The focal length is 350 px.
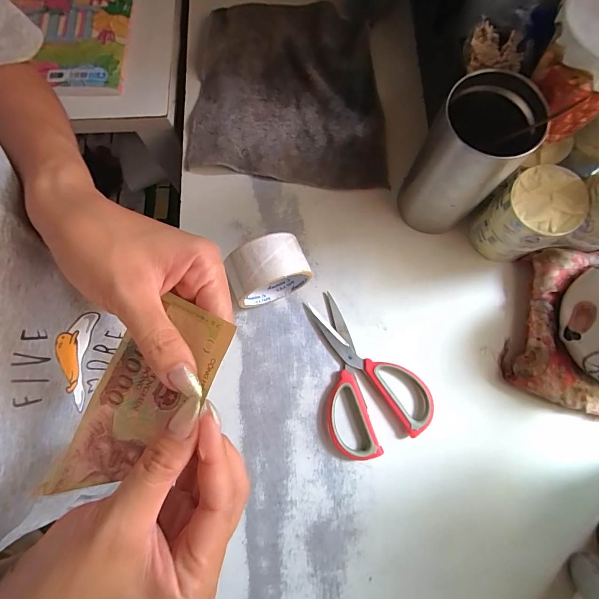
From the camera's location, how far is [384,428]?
0.392 m

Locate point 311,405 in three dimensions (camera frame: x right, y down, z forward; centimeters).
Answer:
(1.4, 12.1, 40.0)

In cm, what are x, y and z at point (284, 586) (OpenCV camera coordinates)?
(-1.5, 29.6, 36.1)

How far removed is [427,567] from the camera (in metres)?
0.369

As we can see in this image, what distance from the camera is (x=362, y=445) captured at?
38.8 cm

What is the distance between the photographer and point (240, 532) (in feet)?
1.218

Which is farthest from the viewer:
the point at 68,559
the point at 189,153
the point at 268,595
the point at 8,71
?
the point at 189,153

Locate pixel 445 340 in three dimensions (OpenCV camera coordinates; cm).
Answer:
(17.2, 4.9, 41.4)

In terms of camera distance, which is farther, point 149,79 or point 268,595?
point 149,79

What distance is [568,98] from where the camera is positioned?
0.924 ft

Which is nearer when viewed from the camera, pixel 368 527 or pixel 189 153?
pixel 368 527

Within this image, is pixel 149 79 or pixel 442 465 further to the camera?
pixel 149 79

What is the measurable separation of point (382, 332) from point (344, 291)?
6.6 cm

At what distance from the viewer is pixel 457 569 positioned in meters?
0.368

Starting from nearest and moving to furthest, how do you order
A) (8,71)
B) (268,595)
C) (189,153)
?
(8,71) < (268,595) < (189,153)

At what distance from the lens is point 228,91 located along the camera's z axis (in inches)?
18.61

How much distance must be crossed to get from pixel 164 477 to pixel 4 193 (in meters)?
0.167

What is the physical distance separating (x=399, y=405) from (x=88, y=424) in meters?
0.311

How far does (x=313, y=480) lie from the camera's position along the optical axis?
383mm

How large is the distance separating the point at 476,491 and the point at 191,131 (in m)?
0.553

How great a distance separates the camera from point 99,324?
0.244m

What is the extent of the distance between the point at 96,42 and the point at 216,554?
616 mm

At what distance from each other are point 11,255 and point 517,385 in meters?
0.451
